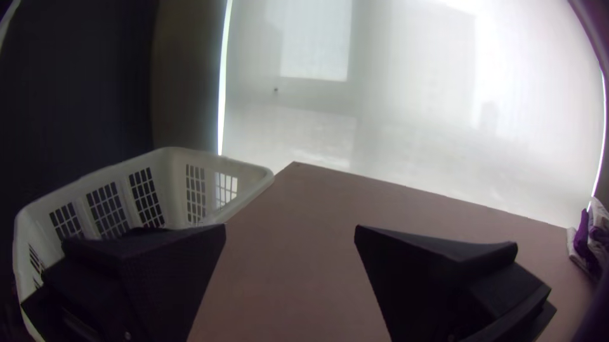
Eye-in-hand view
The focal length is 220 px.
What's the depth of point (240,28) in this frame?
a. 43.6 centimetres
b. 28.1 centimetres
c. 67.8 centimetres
c. 67.8 centimetres
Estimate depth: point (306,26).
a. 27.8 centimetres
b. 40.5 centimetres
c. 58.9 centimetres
c. 58.9 centimetres
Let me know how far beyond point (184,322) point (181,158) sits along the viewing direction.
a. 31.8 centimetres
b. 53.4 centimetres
b. 53.4 centimetres
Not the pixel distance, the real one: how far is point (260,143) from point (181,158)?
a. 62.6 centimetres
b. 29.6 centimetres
b. 29.6 centimetres
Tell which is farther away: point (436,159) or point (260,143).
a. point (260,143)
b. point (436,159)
a. point (260,143)
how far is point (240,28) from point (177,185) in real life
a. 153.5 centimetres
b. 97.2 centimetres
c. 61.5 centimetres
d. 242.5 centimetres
c. 61.5 centimetres
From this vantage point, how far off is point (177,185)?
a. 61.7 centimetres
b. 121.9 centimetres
a. 61.7 centimetres
